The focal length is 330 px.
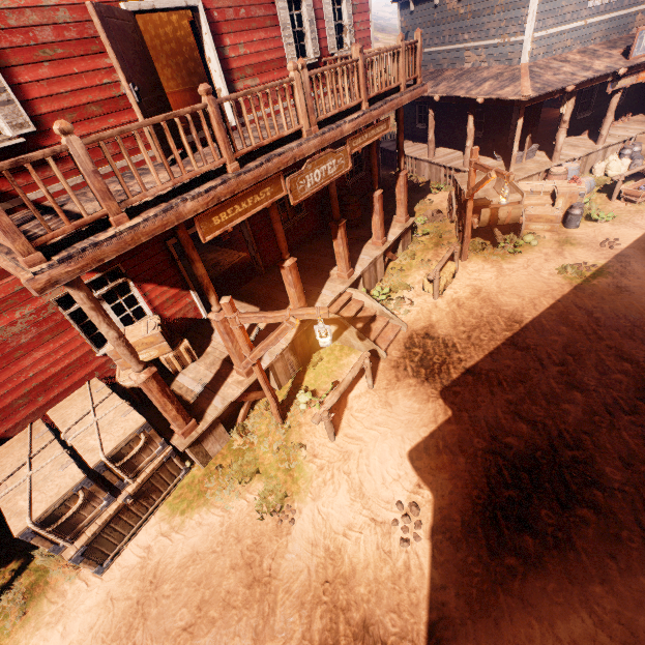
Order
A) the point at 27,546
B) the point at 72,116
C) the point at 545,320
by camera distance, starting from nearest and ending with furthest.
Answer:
1. the point at 72,116
2. the point at 27,546
3. the point at 545,320

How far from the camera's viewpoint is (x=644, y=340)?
23.8 ft

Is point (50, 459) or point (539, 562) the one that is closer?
point (539, 562)

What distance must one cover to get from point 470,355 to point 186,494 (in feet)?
22.2

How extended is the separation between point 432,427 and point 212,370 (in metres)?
4.86

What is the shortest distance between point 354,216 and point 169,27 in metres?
7.32

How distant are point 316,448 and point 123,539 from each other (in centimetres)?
370

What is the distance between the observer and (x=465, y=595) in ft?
15.1

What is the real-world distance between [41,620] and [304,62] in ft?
33.0

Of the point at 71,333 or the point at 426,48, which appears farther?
the point at 426,48

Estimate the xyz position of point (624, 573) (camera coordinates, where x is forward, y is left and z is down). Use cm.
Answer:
(448, -410, 340)

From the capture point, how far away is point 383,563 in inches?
198

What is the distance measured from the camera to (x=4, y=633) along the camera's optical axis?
5.23 metres

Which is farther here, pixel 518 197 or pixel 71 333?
pixel 518 197

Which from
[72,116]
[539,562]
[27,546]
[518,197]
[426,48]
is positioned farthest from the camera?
[426,48]

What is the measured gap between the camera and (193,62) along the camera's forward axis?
9.31 meters

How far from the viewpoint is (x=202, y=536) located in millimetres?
5816

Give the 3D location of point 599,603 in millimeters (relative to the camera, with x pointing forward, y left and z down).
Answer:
(4310, -3614, 3654)

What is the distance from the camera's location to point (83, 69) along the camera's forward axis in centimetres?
578

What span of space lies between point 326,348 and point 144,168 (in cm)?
569

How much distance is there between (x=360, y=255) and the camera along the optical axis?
10.2 m

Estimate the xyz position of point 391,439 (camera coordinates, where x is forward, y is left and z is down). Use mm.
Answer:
(6531, -1370, 2307)

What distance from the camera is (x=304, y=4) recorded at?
29.4ft
